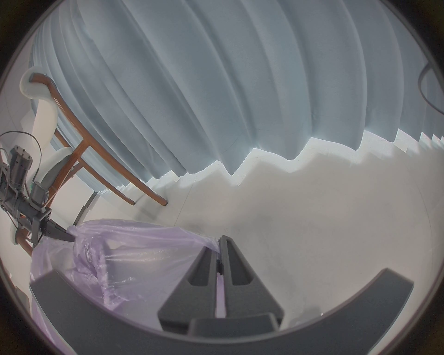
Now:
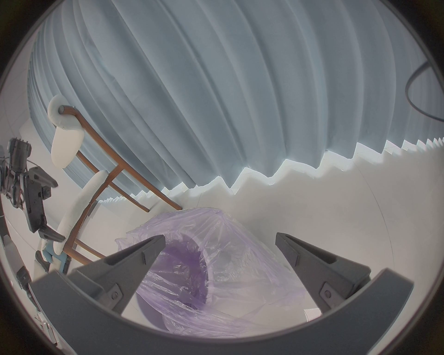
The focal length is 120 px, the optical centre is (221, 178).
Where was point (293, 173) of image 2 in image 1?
[320, 158]
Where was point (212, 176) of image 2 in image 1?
[208, 160]
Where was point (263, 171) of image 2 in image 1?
[282, 151]
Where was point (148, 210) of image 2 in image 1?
[134, 203]
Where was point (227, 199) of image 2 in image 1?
[226, 191]
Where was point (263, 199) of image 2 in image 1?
[282, 193]
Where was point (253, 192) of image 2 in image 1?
[266, 183]
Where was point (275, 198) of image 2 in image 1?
[301, 192]
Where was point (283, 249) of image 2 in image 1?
on the gripper
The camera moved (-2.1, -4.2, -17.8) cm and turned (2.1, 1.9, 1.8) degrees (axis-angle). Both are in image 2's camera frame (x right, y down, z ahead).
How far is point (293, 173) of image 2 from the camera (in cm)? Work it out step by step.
Match in image 1: (320, 158)
Lens distortion: too large to triangulate
Estimated depth ≈ 49.5 cm
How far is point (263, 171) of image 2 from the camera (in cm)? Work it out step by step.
Match in image 1: (282, 151)
Lens distortion: too large to triangulate
Estimated depth ≈ 51.4 cm
